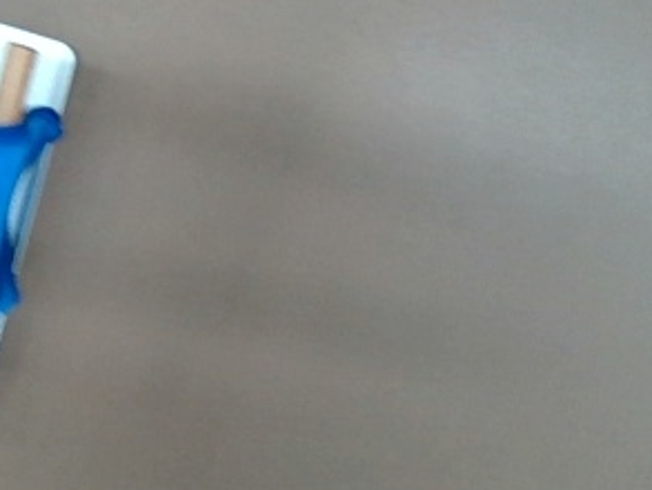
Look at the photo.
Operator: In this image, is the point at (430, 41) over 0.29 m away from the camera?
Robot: Yes
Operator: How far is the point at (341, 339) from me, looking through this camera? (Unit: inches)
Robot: 23.6 in
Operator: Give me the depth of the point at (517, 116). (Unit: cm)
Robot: 59.5 cm
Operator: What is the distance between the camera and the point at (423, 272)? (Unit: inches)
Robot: 23.8 in
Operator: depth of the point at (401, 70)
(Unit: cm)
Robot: 56.0 cm
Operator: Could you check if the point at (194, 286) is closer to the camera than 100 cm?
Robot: Yes
